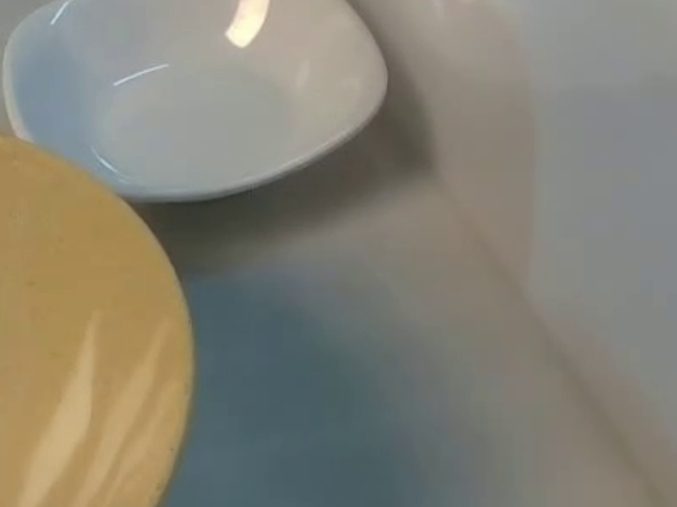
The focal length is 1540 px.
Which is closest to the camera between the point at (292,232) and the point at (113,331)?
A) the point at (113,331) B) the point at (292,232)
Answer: A
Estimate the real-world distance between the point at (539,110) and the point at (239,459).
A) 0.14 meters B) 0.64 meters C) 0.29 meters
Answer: A
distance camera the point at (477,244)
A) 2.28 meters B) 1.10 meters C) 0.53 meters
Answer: C
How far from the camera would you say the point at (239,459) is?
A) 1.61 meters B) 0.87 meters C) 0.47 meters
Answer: C
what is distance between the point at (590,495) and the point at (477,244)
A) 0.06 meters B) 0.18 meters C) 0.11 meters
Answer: C
